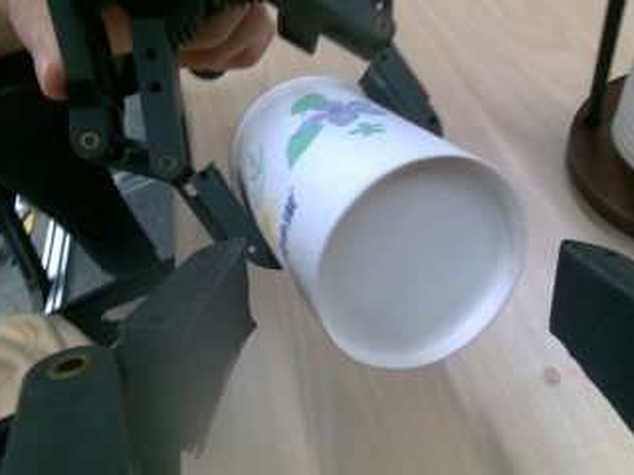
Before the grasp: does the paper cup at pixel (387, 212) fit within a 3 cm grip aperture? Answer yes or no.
No.
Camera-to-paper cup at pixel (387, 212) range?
Approximately 9.0 cm.
